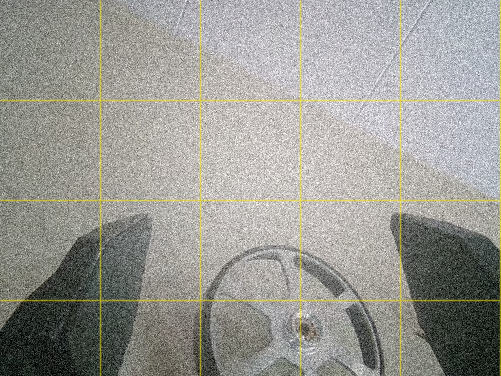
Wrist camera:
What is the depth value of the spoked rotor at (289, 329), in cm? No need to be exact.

I'd estimate 14 centimeters.

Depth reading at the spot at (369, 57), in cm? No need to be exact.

Maybe 66 centimeters.

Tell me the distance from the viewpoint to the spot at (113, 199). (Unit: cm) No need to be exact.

20 centimeters, roughly.

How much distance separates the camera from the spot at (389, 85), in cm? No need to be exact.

I'd estimate 68 centimeters.

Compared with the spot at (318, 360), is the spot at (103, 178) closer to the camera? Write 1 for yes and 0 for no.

0

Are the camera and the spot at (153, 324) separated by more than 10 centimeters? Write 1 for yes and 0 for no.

1

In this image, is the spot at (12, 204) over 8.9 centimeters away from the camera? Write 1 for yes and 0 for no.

1

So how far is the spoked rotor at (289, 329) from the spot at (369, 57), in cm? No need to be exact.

About 63 centimeters.

